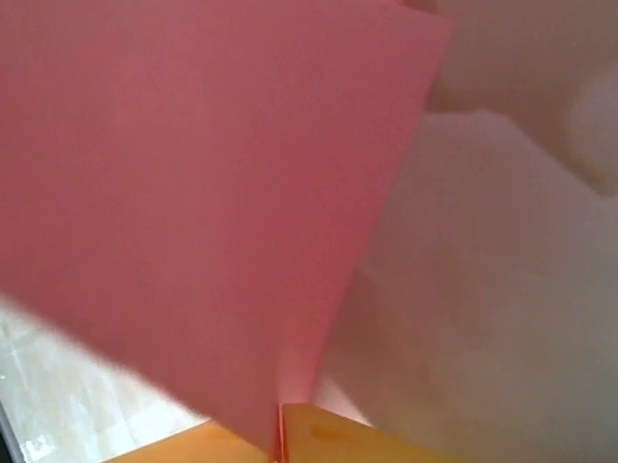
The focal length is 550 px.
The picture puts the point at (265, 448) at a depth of 7.5 cm.
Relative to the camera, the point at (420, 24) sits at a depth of 7.9 cm.
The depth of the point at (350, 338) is 9.9 cm.
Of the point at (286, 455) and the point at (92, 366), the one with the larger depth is the point at (92, 366).
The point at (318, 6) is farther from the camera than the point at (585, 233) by 2.3 cm.
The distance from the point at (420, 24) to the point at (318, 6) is 2.0 cm.
